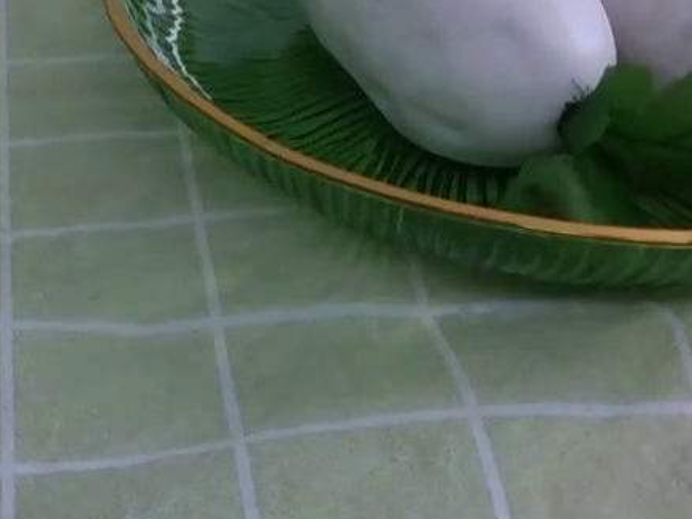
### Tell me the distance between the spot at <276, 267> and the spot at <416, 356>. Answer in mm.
41

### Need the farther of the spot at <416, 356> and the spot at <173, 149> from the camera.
spot at <173, 149>

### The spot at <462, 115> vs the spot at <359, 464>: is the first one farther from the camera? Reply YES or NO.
YES

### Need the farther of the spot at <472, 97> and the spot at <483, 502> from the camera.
spot at <472, 97>

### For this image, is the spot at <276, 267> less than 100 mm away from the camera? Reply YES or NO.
NO

